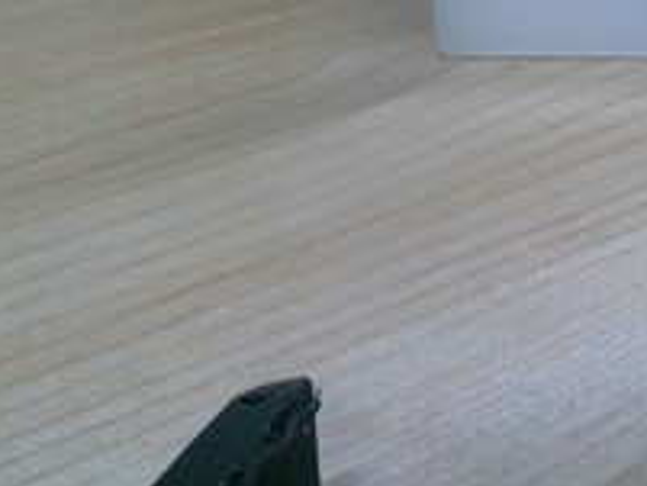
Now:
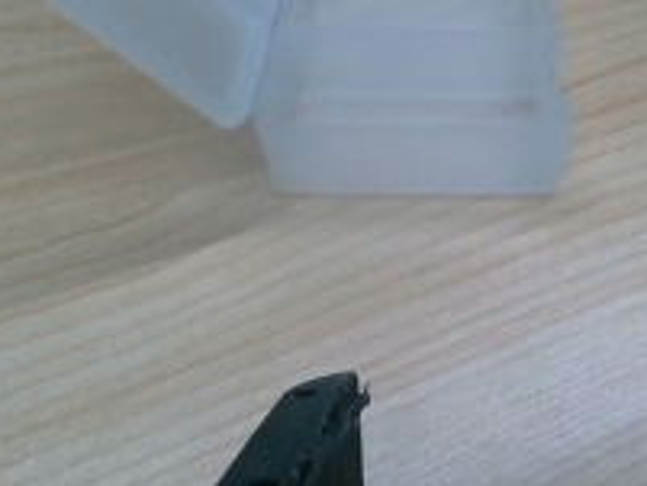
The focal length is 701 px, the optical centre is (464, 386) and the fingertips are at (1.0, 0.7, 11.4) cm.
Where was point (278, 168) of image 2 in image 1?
[444, 32]
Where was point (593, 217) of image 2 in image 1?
out of view
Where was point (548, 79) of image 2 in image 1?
out of view
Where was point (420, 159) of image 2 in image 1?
[595, 17]
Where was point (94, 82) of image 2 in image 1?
out of view
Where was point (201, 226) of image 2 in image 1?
[365, 87]
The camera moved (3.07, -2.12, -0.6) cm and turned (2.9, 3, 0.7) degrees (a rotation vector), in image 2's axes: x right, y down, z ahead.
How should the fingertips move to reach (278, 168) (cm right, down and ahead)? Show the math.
Same point in image 1: (444, 32)
Lens distortion: small
With the camera's turn undone = (444, 32) rotated by (-2.9, -3, -0.7) degrees = (404, 75)
Shift in x = 404 − 278 = 126 px
Pixels from centre = 404 − 464 = -60 px
Depth = (focal length × move right − pixels from centre × move ahead) / shift = (701 × 3.07 − (-60) × (-0.6)) / 126 = (2152.07 − 36) / 126 = 2116.07 / 126 = 16.8 cm
Right of the camera = (x − centre x) × depth / focal length = (278 − 464) × 16.8 / 701 = -4.5 cm
Down from the camera = (y − centre y) × depth / focal length = (168 − 386) × 16.8 / 701 = -5.2 cm
Offset = (right, down, depth) − fingertips = (-4.5, -5.2, 16.8) − (1.0, 0.7, 11.4) = (-5.5, -5.9, 5.4) cm
Between the fingers? no
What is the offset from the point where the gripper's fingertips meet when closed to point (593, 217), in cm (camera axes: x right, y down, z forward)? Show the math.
Same point in image 1: out of view, so can't triangulate
Depth ≈ 17.0 cm
Right of the camera = (x − centre x) × depth / focal length = (593 − 464) × 17.0 / 701 = 3.1 cm
Down from the camera = (y − centre y) × depth / focal length = (217 − 386) × 17.0 / 701 = -4.1 cm
Offset = (right, down, depth) − fingertips = (3.1, -4.1, 17.0) − (1.0, 0.7, 11.4) = (2.1, -4.8, 5.6) cm
Between the fingers? no
